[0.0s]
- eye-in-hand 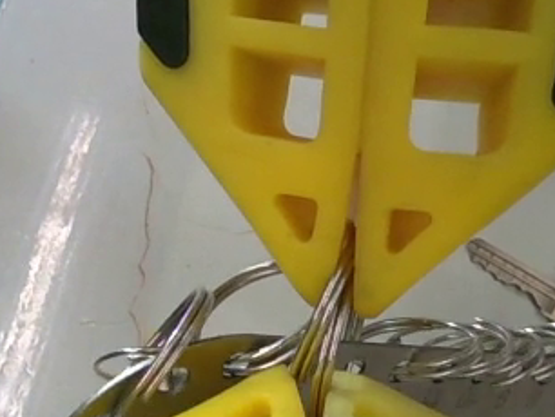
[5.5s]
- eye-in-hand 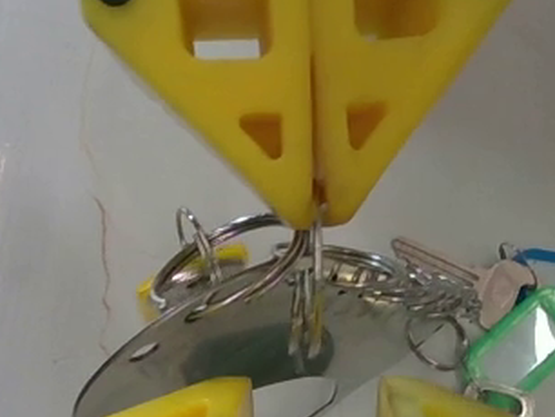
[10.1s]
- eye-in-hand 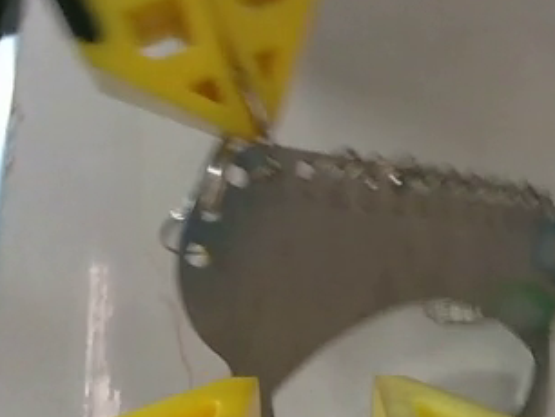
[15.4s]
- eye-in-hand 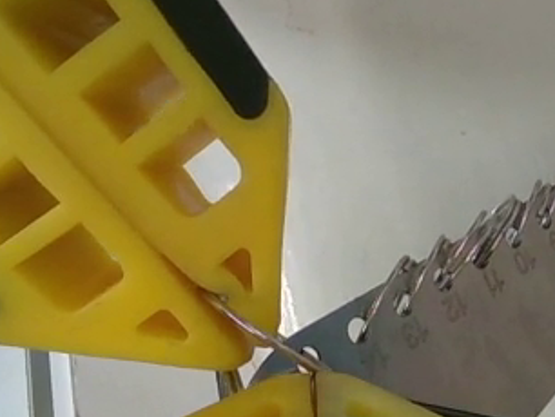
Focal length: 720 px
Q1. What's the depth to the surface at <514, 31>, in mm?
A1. 213 mm

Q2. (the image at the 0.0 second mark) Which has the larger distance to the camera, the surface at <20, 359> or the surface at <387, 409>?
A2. The surface at <20, 359>

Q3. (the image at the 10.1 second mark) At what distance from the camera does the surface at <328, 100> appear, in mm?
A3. 278 mm

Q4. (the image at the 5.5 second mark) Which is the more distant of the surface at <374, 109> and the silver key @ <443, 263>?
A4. The silver key @ <443, 263>

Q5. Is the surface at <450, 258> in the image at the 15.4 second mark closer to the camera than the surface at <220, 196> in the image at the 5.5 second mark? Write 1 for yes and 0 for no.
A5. 1

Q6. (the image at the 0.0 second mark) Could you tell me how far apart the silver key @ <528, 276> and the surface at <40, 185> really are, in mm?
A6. 148 mm

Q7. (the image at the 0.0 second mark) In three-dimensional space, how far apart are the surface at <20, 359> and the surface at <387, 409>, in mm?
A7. 146 mm

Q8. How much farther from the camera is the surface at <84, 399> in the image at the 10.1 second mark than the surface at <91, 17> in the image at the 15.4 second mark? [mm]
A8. 154 mm

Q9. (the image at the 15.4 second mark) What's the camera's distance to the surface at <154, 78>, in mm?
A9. 89 mm

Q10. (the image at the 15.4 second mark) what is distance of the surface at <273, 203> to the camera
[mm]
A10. 94 mm

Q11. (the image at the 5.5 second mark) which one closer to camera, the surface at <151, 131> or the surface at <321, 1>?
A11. The surface at <321, 1>

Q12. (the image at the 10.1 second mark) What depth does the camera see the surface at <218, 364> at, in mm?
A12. 238 mm

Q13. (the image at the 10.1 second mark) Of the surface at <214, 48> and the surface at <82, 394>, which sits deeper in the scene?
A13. The surface at <82, 394>

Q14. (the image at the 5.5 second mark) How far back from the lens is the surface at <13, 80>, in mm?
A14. 255 mm

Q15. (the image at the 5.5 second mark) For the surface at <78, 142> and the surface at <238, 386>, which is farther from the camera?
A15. The surface at <78, 142>

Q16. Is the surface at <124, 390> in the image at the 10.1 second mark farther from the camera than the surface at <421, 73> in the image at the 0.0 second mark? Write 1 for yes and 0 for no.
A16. 1

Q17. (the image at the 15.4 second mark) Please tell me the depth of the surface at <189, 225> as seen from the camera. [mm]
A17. 93 mm

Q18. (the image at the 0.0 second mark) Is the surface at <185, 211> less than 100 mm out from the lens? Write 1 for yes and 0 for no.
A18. 0

